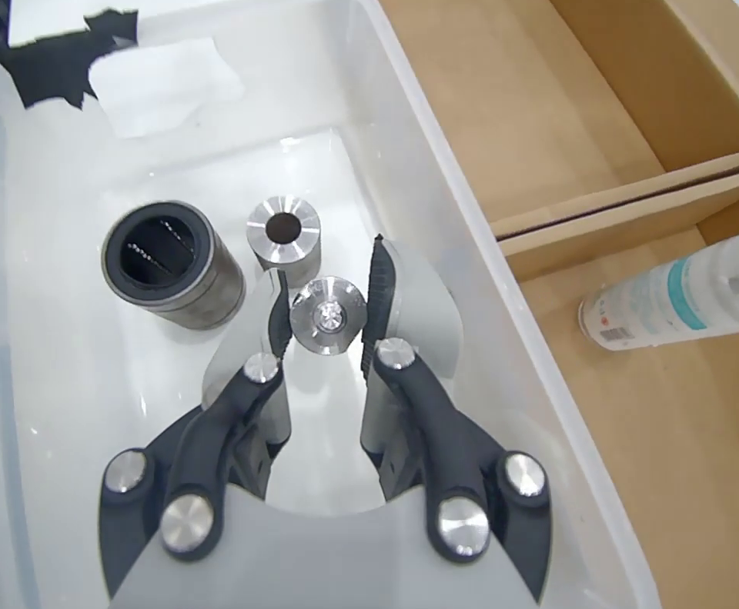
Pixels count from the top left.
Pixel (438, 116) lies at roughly 10.5 inches from the camera.
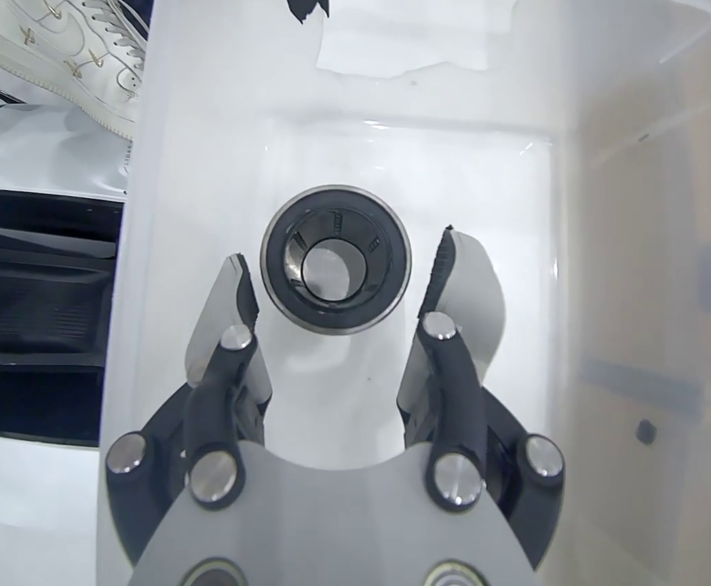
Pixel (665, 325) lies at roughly 4.9 inches from the camera.
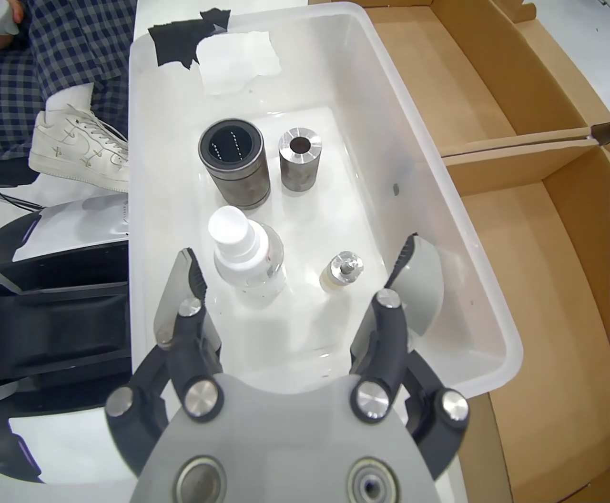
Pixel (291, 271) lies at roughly 8.7 inches from the camera.
